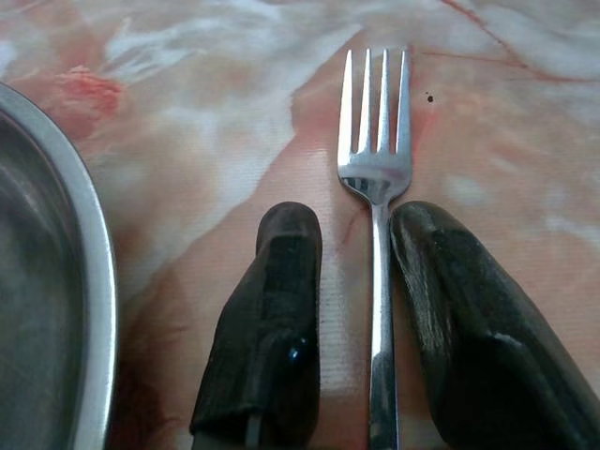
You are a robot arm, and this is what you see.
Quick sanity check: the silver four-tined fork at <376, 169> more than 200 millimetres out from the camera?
No
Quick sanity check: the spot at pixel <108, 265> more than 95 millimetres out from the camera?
No
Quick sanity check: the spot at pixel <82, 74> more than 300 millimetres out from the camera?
No
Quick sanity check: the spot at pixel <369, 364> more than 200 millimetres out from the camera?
No
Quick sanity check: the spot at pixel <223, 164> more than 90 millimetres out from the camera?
Yes
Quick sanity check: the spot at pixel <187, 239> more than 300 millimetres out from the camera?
No
